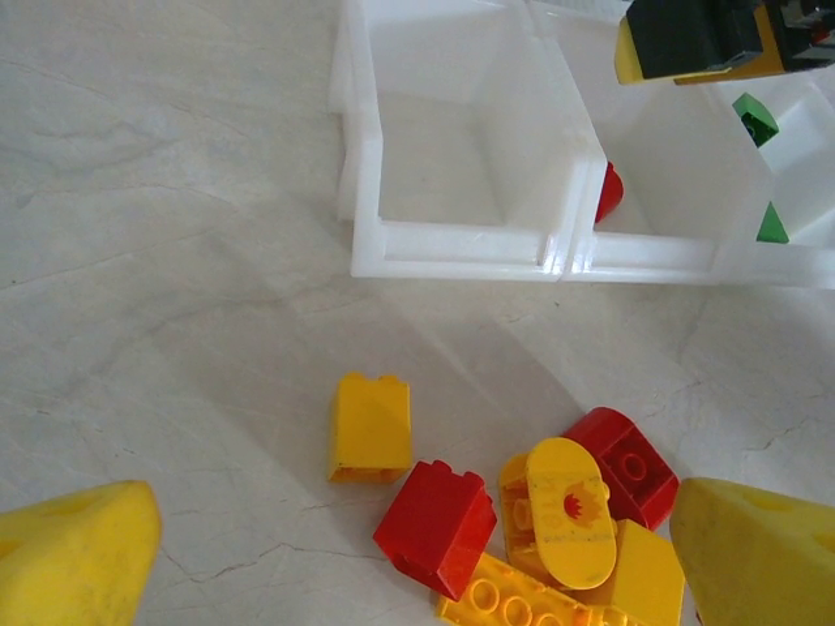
In a NumPy image array indexed as img[row, col] with row 0 at the top, is the row index of the yellow lego @ (x=372, y=424) smaller than that of the red lego @ (x=433, y=534)?
(A) yes (B) no
A
If a banner gradually covered the image from the top down, which of the red lego @ (x=433, y=534) or the yellow lego @ (x=372, y=424) would be hidden first?
(A) the red lego (B) the yellow lego
B
